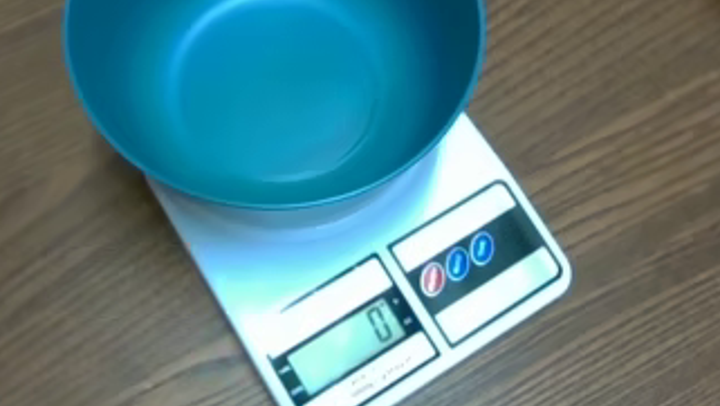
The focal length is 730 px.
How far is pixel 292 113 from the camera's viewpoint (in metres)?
0.349

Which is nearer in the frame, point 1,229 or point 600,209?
point 1,229

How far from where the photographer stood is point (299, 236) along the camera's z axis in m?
0.340

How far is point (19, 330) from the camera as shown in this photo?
0.338m

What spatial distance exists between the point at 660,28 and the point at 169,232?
0.298 meters

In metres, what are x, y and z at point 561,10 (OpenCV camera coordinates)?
(0.116, -0.111, 0.425)

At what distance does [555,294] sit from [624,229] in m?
0.060

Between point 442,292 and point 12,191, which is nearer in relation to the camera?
point 442,292

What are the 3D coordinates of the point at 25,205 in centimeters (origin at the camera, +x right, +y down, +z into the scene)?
(-16.8, 0.1, 36.1)

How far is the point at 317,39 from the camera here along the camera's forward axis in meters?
0.360

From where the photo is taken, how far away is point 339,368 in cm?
32.6

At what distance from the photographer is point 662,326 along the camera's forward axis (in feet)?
1.182

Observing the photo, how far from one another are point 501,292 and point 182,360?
153 mm

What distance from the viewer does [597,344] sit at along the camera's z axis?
355mm

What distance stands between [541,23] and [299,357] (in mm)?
236

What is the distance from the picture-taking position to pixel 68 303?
1.129 feet

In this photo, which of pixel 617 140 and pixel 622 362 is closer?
pixel 622 362

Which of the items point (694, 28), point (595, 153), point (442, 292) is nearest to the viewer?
point (442, 292)

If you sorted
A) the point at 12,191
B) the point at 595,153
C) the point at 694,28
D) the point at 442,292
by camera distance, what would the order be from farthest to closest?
the point at 694,28 > the point at 595,153 > the point at 12,191 > the point at 442,292

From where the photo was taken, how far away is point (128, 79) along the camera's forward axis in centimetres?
32.4

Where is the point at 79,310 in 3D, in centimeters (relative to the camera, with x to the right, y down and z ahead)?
(-13.4, 5.2, 34.3)

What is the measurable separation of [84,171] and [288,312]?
133 millimetres

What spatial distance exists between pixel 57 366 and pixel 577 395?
9.62 inches
